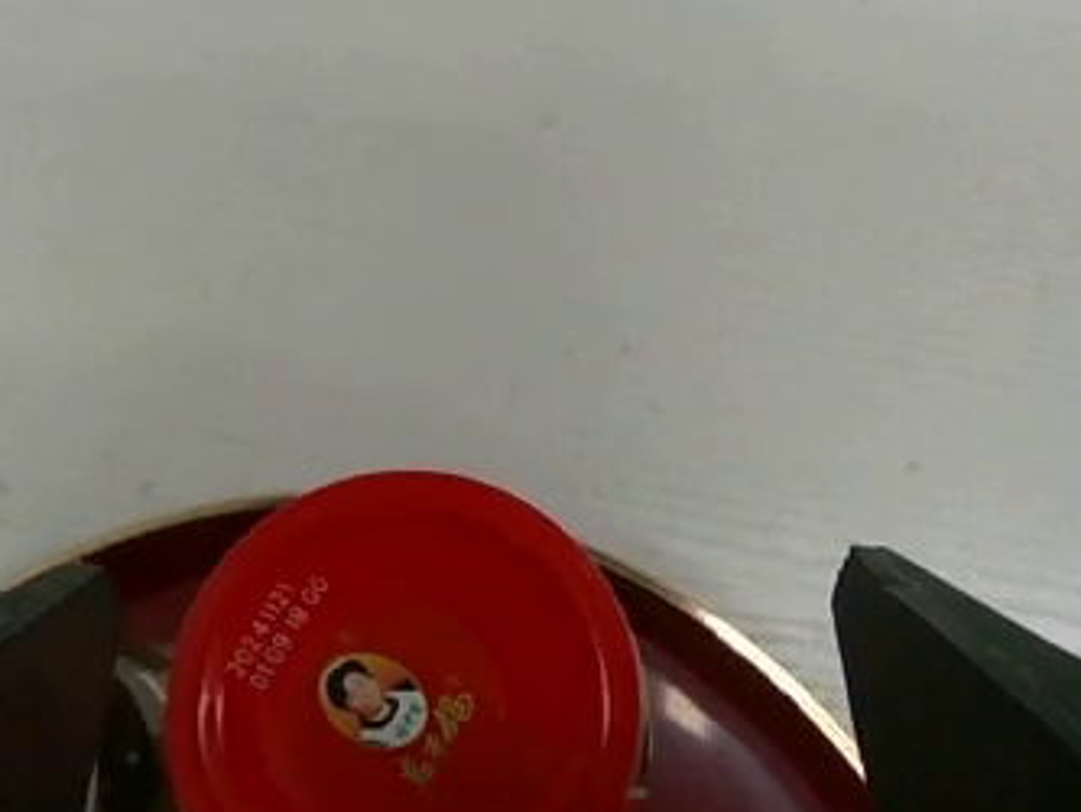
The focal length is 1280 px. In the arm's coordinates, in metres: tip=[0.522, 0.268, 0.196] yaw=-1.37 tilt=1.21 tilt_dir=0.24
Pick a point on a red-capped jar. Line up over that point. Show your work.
Red-capped jar: at (404, 712)
Going straight down, the gripper lands at: (501, 626)
Gap right in the picture ≈ -0.013 m
Gap up in the picture ≈ -0.011 m
Picture right, in the arm's axes = (cos(yaw), sin(yaw)) = (cos(-1.37), sin(-1.37)) = (0.199, -0.980)
Picture up, in the arm's axes = (-sin(yaw), cos(yaw)) = (0.980, 0.199)
Move = gap right × picture right + gap up × picture up = -0.013 × (0.199, -0.980) + (-0.011) × (0.980, 0.199) = (-0.013, 0.011) m
New position = tip + move = (0.522, 0.268) + (-0.013, 0.011) = (0.509, 0.279) m
Length of the move = √((-0.013)² + 0.011²) = 0.017 m
Lined up already (within 0.02 m)? 0.017 < 0.02, so yes
